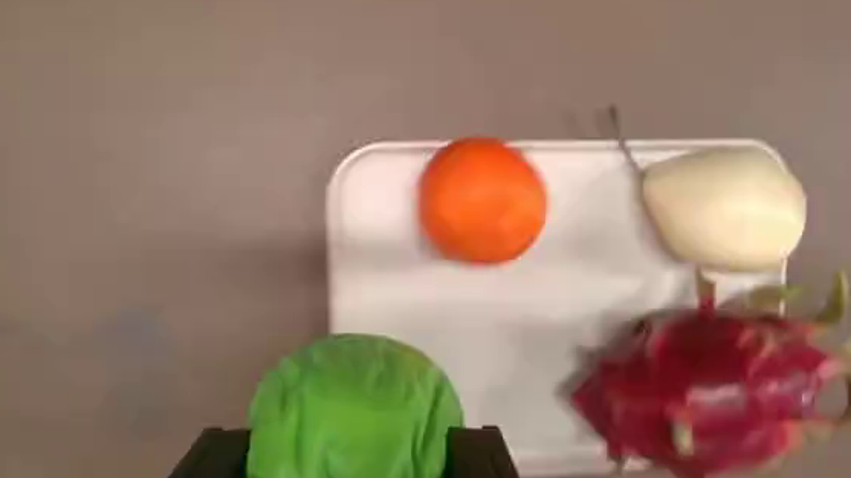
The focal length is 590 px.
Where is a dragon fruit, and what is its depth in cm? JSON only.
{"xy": [711, 388], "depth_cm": 32.0}
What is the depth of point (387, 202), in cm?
37.6
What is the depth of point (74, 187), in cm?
35.8
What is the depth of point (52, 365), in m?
0.367
